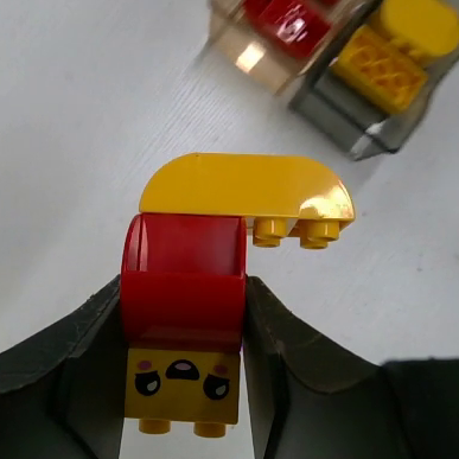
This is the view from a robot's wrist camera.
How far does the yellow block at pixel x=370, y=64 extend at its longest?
Around 2.5 in, longest side.

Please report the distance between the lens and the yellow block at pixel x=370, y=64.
Maybe 13.5 in.

